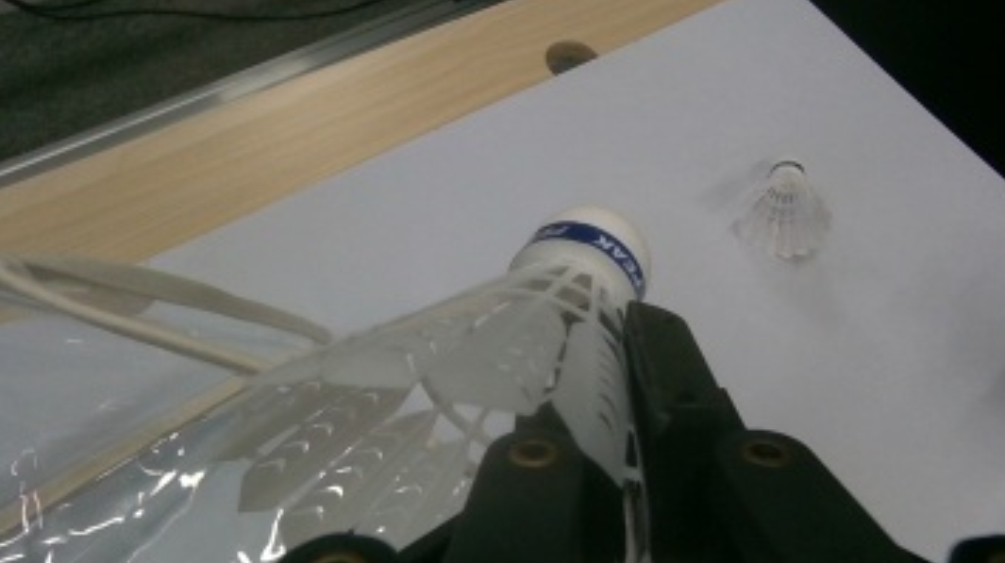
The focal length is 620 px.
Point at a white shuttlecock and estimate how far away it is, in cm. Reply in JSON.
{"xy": [782, 224], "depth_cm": 46.1}
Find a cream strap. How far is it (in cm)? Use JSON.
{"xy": [35, 278], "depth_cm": 16.0}
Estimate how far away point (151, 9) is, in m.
1.236
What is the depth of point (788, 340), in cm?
42.3
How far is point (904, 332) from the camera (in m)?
0.447
